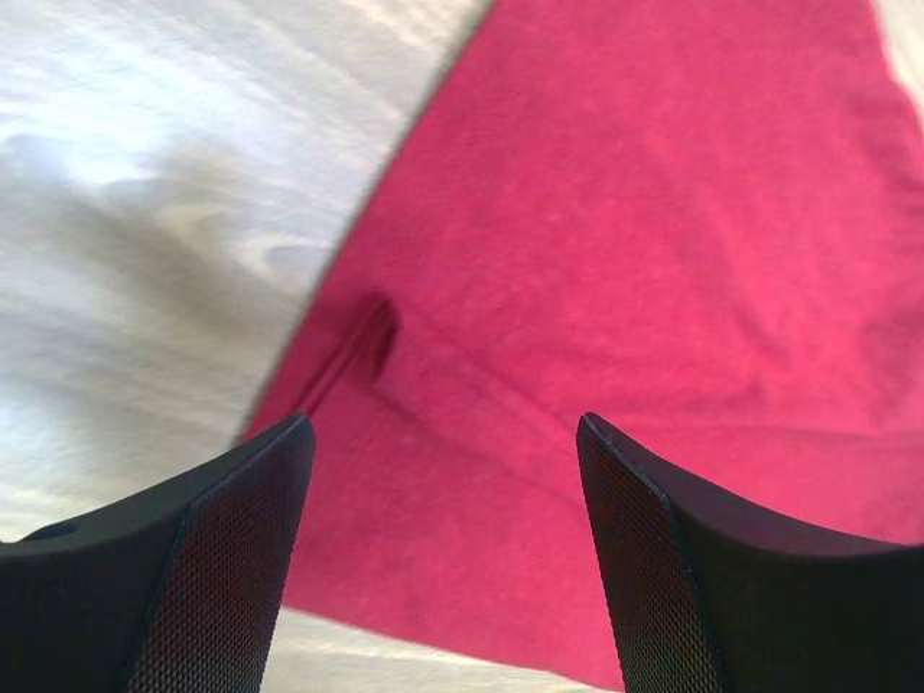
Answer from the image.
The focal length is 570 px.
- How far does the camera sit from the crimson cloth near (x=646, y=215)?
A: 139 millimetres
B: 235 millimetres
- B: 235 millimetres
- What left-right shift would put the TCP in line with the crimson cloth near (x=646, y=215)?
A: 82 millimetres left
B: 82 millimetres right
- B: 82 millimetres right
